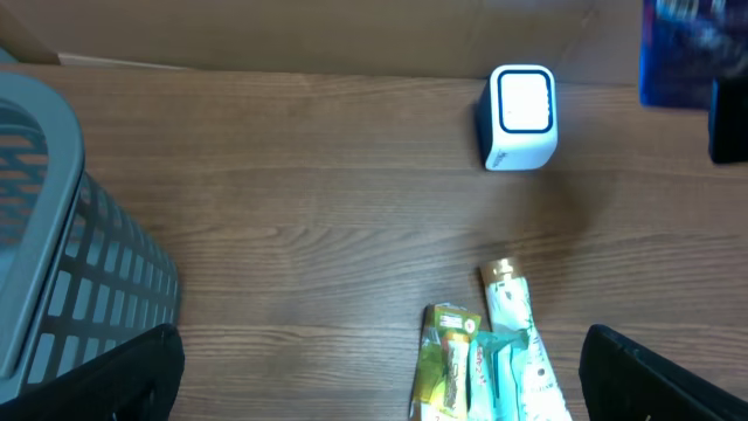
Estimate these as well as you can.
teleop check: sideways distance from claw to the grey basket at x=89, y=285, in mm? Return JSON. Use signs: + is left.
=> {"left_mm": 197}
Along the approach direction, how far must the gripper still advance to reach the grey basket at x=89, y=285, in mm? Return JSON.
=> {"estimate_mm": 138}
